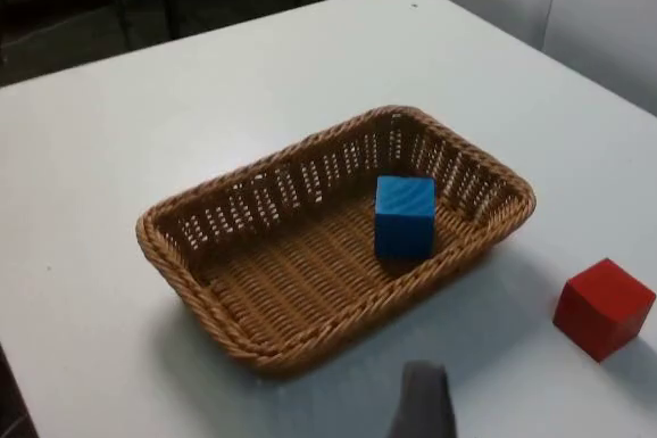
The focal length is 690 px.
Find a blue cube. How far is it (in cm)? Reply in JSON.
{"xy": [405, 216], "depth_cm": 57.1}
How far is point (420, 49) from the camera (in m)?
0.915
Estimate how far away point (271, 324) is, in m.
0.549
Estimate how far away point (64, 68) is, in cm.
230.0
